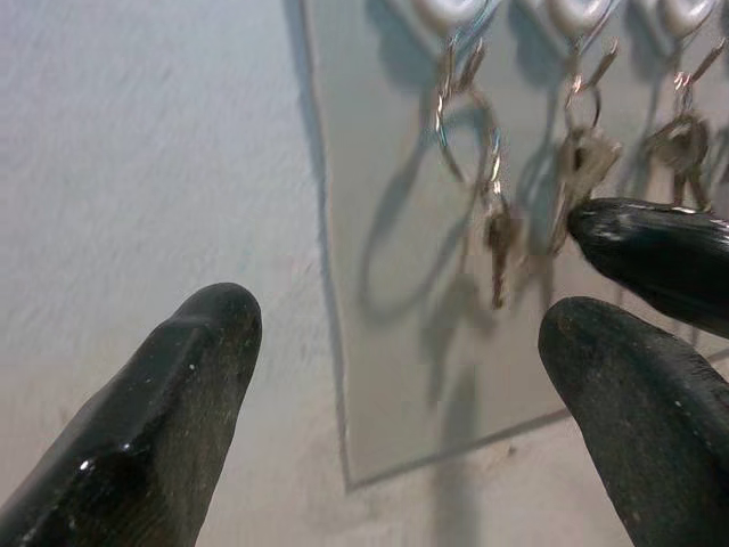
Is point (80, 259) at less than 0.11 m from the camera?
Nope.

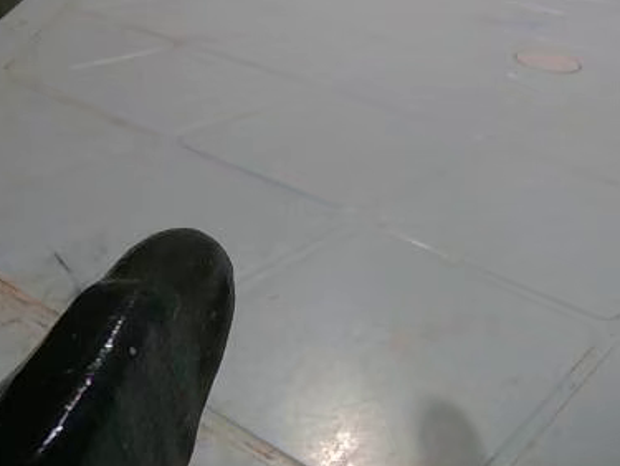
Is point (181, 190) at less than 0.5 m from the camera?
Yep.

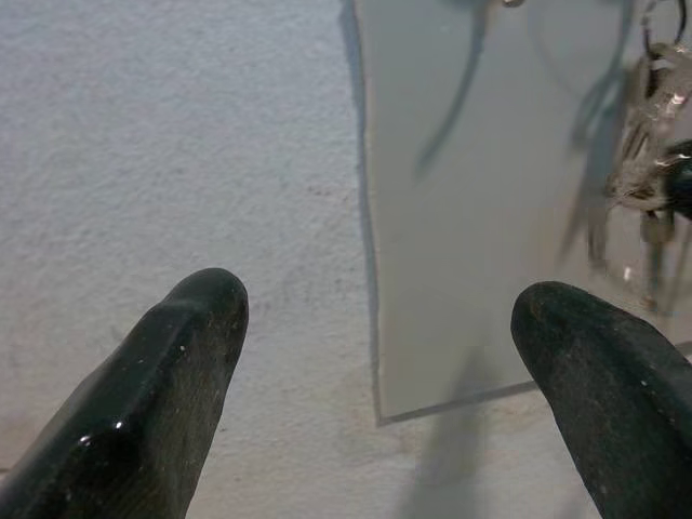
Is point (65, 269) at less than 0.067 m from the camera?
Nope.

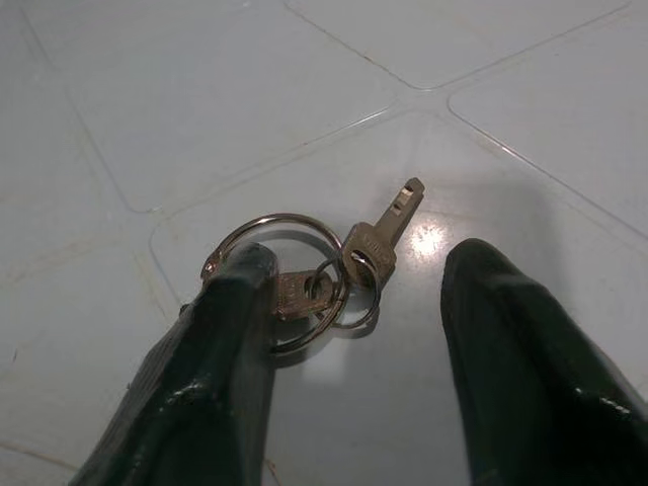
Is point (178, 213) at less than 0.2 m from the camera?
Yep.

